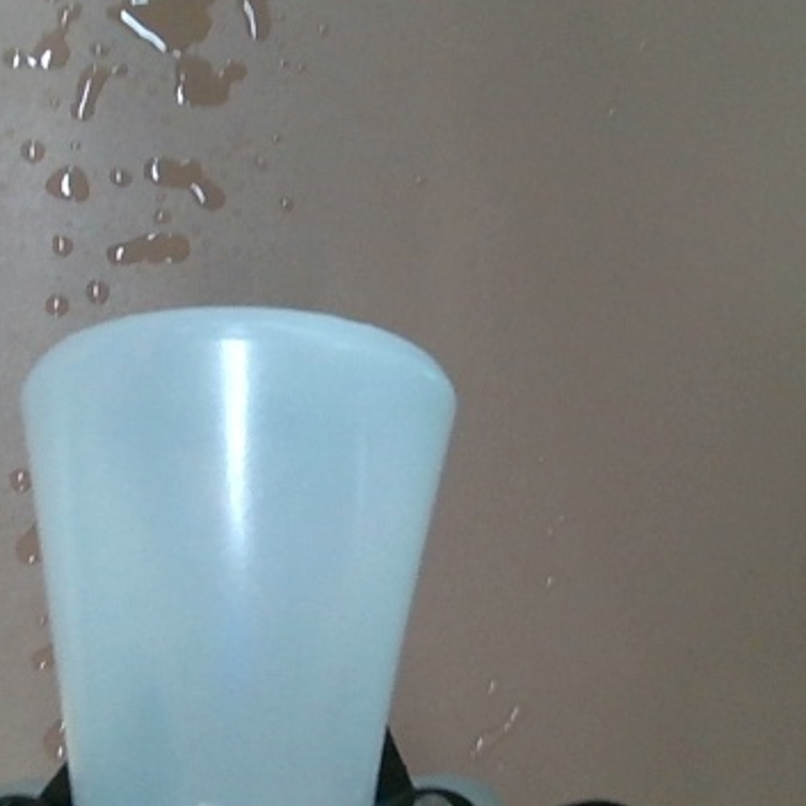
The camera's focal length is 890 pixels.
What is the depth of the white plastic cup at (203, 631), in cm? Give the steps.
Actual size ≈ 5.0 cm
Endpoints: (53, 631), (403, 631)
Size in the image = 403 - 53 = 350 px
Depth = focal length · actual size / size in the image = 890 · 5.0 / 350 = 12.7 cm
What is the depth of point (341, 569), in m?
0.120
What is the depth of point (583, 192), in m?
0.400
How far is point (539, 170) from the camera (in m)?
0.397
